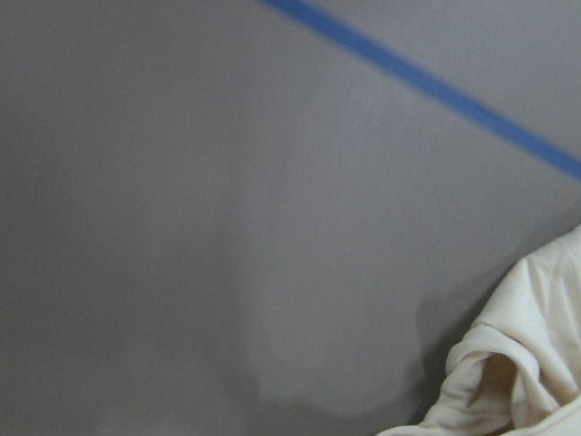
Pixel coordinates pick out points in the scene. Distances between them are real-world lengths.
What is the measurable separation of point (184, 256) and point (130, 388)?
5.3 centimetres

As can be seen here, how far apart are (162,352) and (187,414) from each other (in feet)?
0.083

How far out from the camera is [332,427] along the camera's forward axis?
0.712ft

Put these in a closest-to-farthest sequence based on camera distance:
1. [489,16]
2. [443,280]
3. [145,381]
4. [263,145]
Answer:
[145,381] → [263,145] → [443,280] → [489,16]

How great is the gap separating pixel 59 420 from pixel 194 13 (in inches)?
6.49

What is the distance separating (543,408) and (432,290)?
0.067m

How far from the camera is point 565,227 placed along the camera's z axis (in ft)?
0.891

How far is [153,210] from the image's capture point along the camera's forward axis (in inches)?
7.86

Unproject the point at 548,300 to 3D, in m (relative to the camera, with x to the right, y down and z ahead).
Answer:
(0.122, 0.039, 0.251)

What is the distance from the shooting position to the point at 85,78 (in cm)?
19.5

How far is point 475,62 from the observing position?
0.257m

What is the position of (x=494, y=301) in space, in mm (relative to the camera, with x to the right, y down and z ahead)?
(94, 38, 243)

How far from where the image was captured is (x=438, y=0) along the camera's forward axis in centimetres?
25.2

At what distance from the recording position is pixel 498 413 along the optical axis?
0.227 metres

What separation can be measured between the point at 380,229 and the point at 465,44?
0.103m

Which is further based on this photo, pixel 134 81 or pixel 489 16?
pixel 489 16

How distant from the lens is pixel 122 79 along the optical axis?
20.0cm

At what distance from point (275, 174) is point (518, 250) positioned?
0.130 m

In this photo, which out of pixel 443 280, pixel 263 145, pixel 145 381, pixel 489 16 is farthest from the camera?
pixel 489 16

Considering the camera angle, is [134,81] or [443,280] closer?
[134,81]

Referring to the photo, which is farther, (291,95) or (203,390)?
(291,95)

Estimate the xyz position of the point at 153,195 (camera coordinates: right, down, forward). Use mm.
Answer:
(-53, -9, 200)

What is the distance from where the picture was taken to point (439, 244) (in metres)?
0.243
